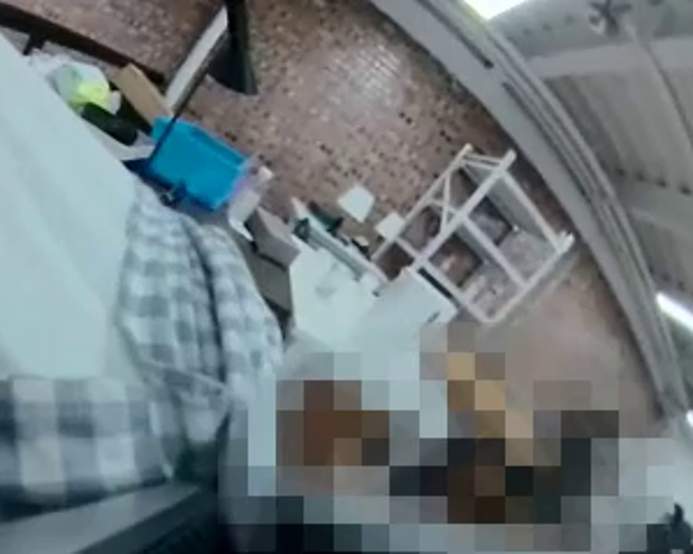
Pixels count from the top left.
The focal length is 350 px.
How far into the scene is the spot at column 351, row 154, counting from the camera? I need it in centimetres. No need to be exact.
Roughly 287 centimetres
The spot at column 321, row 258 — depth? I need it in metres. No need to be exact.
Roughly 1.12 metres
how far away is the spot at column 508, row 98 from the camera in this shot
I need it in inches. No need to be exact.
Roughly 114 inches
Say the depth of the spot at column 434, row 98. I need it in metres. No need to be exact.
Roughly 2.84 metres
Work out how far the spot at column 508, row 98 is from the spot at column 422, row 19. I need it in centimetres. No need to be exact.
Roughly 97 centimetres
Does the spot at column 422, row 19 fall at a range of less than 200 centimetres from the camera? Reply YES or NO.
NO
